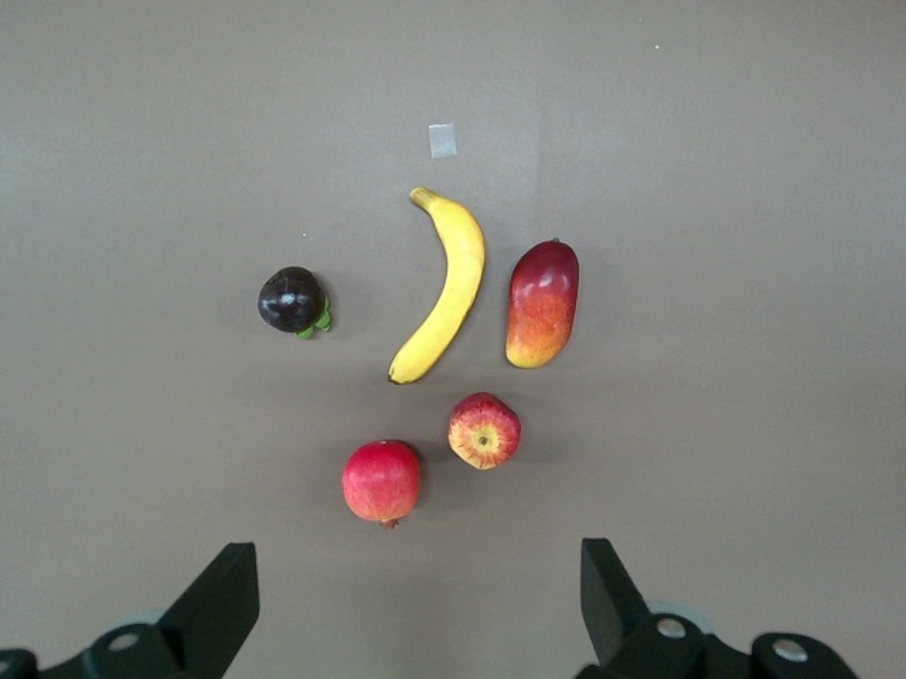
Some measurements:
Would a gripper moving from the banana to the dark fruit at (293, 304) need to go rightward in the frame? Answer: No
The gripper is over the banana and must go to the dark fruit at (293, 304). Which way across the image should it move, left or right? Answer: Left
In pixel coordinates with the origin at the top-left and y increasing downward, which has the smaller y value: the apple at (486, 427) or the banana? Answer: The banana
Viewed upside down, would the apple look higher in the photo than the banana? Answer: Yes
